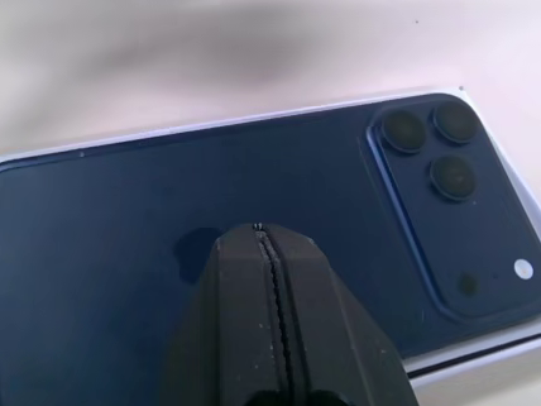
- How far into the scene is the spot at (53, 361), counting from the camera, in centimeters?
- 10.9 cm
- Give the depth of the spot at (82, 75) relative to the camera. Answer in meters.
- 0.179 m
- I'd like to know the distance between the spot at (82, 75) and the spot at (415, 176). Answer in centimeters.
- 12.2 cm
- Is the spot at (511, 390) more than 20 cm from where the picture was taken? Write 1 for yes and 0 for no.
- 0
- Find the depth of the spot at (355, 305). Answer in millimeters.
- 71 mm
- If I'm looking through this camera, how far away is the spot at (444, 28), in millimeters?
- 230 mm
